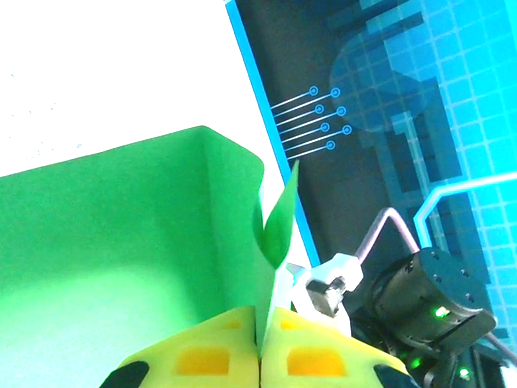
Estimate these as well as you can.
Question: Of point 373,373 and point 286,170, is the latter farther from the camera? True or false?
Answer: true

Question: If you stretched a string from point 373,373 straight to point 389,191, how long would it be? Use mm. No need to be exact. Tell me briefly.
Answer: Roughly 645 mm in a straight line.

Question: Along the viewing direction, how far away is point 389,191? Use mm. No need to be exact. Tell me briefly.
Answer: Roughly 662 mm.

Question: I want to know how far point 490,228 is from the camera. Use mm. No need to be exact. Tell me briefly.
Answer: Around 596 mm.

